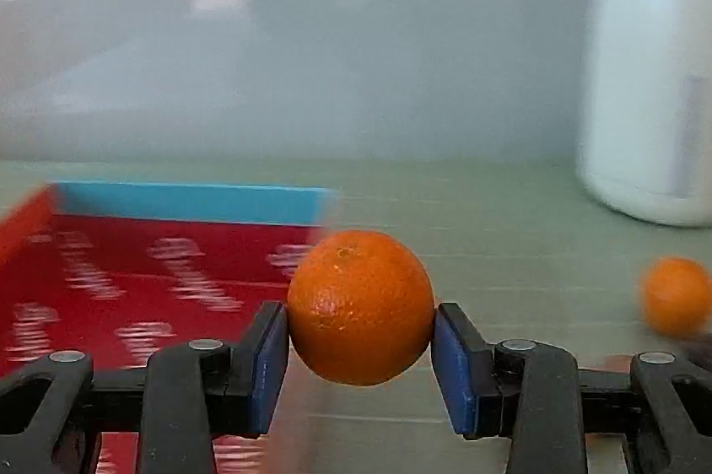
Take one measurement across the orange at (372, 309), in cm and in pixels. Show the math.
Real size ≈ 3.2 cm
Edges: (287, 295), (433, 320)
Size in the image = √((433 − 287)² + (320 − 295)²) = 148 px
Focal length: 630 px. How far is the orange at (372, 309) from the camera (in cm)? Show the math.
Distance from the camera = focal length × real size ÷ size in the image = 630 × 3.2 ÷ 148 = 13.6 cm
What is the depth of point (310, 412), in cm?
23.8
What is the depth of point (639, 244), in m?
0.349
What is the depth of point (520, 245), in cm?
35.7
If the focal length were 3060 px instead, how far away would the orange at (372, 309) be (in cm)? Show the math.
Distance from the camera = focal length × real size ÷ size in the image = 3060 × 3.2 ÷ 148 = 66.2 cm
